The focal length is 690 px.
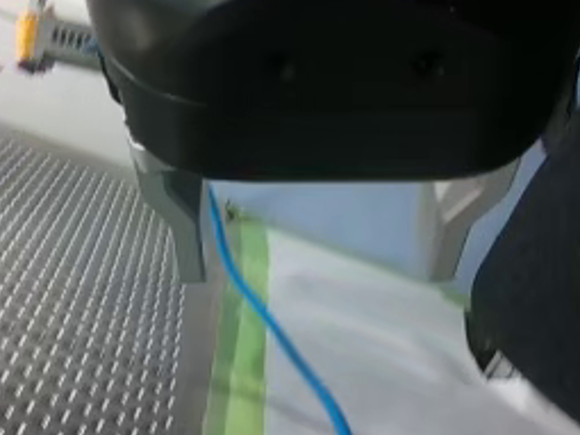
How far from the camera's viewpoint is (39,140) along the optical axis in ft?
2.530

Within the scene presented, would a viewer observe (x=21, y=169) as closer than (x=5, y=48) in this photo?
Yes

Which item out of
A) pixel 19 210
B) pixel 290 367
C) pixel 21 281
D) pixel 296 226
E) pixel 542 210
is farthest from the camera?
pixel 296 226

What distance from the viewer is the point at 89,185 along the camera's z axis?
27.99 inches

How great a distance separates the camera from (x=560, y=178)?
30.42 inches

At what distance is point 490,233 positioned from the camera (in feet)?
3.498

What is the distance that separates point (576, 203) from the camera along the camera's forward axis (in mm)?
737

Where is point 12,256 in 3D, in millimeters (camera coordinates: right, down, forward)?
(-213, 30, 522)

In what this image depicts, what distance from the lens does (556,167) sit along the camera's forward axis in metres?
0.790

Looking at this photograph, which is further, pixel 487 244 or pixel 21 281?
pixel 487 244

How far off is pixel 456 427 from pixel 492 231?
529mm

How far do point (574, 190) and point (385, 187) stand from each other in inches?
14.80

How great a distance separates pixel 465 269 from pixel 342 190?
0.218 m

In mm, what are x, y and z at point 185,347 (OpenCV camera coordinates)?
(-77, 95, 501)

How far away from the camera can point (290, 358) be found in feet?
1.822

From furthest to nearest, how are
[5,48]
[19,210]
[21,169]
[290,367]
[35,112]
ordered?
[5,48] → [35,112] → [21,169] → [19,210] → [290,367]

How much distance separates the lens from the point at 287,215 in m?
1.009

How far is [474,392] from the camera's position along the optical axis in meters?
0.690

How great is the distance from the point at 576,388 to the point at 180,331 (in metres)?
0.412

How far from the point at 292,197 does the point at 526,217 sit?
359 mm

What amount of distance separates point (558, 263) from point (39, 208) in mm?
522

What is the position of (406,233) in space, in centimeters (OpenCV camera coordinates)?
(17.1, 2.4, 102.6)

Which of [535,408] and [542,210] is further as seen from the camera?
[542,210]
